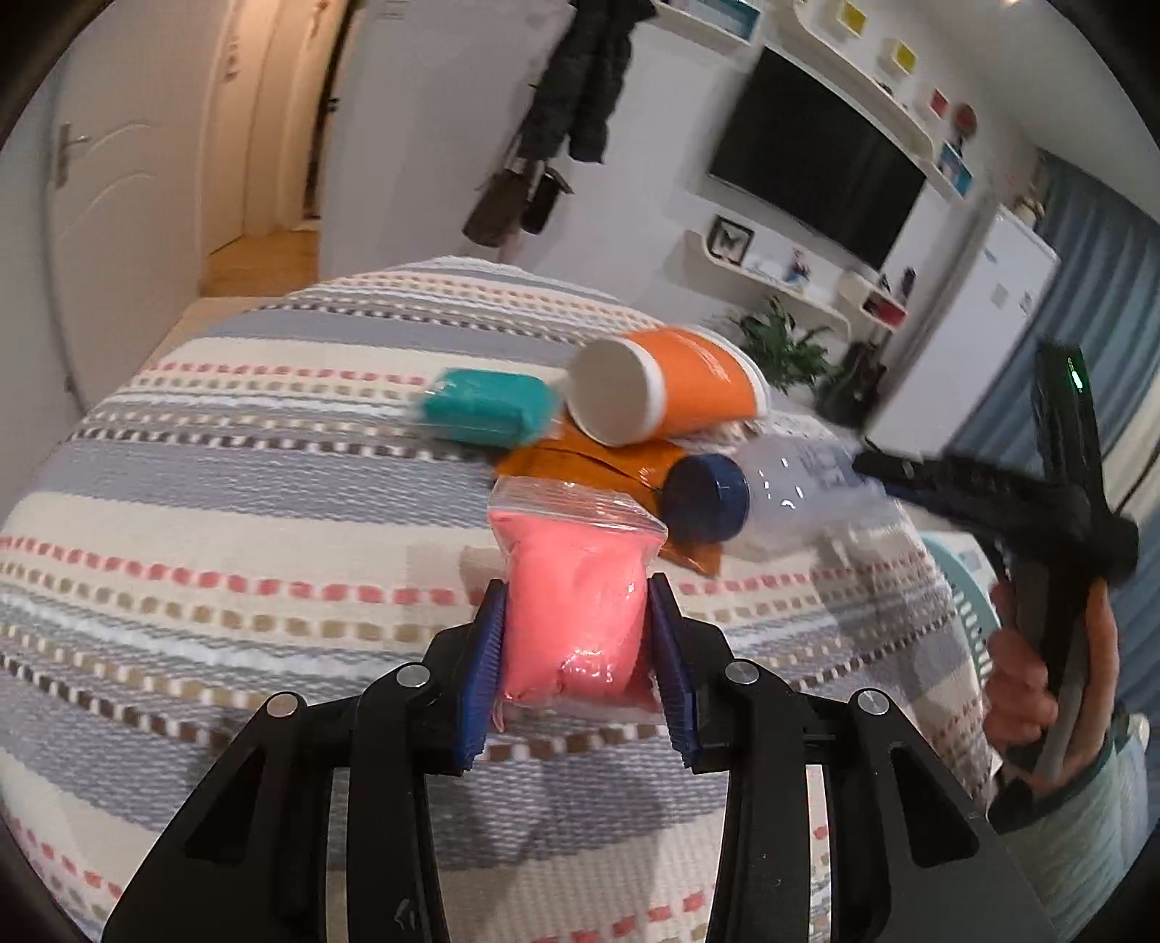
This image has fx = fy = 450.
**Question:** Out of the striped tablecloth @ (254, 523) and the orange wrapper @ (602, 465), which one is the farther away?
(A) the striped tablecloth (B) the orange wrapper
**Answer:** (B)

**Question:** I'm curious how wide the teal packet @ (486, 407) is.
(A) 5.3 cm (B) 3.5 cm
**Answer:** (B)

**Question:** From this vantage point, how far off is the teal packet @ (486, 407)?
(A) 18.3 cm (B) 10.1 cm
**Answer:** (A)

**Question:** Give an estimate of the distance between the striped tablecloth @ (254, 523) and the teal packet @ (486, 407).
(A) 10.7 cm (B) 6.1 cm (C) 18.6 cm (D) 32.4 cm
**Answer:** (A)

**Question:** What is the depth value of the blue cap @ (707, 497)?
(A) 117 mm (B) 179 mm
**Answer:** (B)

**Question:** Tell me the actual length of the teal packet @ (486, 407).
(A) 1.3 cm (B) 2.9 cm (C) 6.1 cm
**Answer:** (C)

